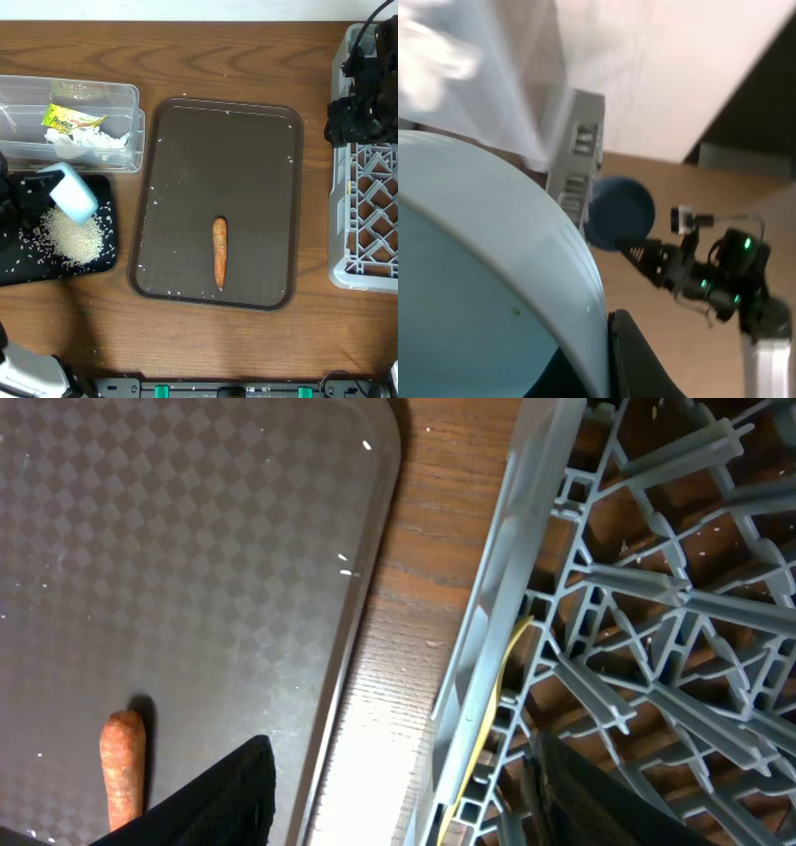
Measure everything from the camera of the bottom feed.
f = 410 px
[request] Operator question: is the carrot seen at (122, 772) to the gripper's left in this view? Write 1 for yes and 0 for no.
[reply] 1
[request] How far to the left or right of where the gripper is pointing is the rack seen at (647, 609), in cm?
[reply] right: 13.9
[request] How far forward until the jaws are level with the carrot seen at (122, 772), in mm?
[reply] 135
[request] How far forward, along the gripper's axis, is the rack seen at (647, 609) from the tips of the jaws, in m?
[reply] 0.134
